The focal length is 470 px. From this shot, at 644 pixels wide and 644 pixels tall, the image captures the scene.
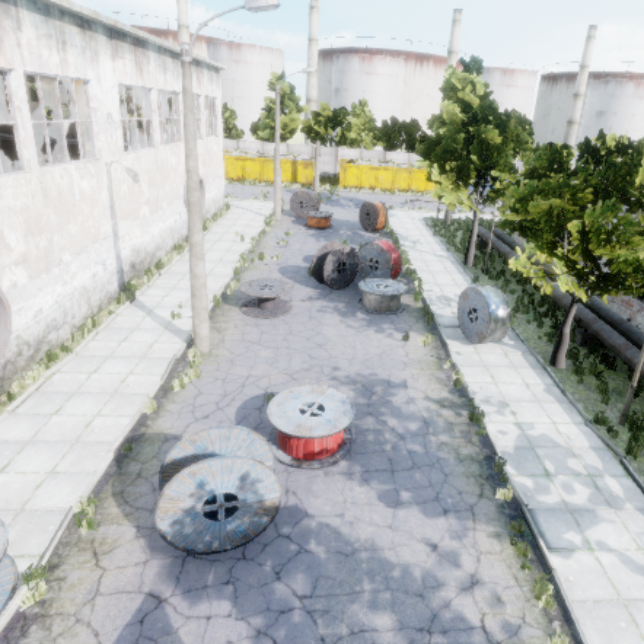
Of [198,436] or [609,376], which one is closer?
[198,436]

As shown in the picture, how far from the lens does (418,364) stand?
15281 mm

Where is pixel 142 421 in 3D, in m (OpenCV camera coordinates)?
(-4.40, 2.43, 12.49)

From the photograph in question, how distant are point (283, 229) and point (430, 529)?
24.7m

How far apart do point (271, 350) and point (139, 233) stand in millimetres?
9507

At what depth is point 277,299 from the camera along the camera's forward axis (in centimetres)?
1995

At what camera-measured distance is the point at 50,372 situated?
1437 cm

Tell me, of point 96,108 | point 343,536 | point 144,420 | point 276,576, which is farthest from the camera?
point 96,108

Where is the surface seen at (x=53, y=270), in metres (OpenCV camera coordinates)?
(-8.08, -1.65, 15.20)

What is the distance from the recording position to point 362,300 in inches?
791

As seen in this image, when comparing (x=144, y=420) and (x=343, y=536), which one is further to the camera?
(x=144, y=420)

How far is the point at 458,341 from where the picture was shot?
16892 mm

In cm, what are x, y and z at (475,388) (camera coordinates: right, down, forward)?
(475, 201, 1405)

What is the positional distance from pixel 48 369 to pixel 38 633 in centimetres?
830

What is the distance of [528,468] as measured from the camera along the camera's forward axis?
10.9 m

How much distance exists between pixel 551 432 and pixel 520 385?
7.53ft

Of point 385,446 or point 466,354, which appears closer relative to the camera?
point 385,446

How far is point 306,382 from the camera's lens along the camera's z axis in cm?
1422

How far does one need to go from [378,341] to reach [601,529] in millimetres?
9026

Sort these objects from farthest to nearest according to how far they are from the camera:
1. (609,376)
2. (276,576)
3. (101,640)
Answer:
(609,376), (276,576), (101,640)

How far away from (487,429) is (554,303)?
1023 centimetres

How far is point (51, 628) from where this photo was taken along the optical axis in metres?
7.93

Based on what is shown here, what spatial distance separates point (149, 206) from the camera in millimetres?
22130
